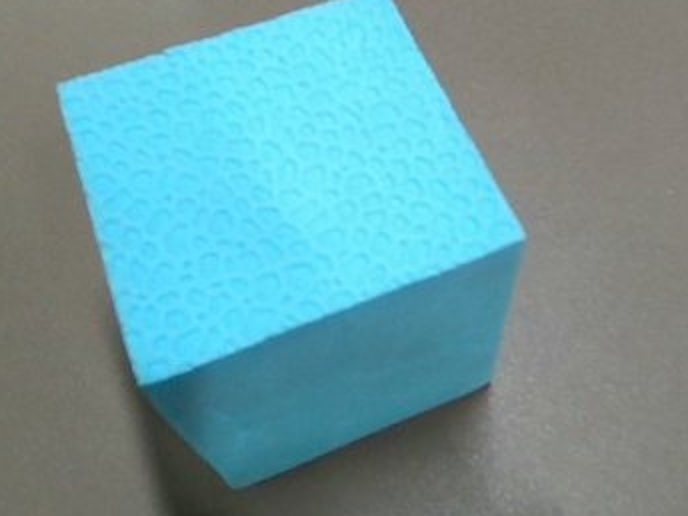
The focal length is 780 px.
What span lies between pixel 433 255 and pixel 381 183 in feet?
0.050

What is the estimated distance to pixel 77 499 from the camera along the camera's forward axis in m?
0.164

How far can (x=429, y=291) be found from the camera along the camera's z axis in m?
0.119

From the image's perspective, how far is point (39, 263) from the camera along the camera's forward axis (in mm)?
191

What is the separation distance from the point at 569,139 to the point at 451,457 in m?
0.090

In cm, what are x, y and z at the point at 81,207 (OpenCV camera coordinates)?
(-6.5, -1.3, 19.8)

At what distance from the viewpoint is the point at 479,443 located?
16.3 centimetres

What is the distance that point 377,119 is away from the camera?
0.128 meters

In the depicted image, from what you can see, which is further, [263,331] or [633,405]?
[633,405]

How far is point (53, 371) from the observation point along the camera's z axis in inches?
7.01

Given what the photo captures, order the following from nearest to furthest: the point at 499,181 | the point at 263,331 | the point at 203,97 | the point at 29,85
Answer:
the point at 263,331 → the point at 203,97 → the point at 499,181 → the point at 29,85

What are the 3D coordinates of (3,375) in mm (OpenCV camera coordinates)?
(-75, 26, 178)

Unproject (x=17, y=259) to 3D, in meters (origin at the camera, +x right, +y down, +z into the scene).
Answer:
(-0.078, 0.000, 0.192)

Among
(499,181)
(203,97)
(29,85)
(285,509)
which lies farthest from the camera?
(29,85)

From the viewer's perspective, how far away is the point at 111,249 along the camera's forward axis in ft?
0.392

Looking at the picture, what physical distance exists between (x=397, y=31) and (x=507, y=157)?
70 mm

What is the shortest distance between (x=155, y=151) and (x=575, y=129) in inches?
4.64

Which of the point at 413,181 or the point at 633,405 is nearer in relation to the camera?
the point at 413,181

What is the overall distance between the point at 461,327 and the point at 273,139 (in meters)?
0.046

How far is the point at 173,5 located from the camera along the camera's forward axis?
23.0 cm

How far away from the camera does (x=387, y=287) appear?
0.114 metres

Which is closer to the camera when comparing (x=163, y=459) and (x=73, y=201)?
(x=163, y=459)
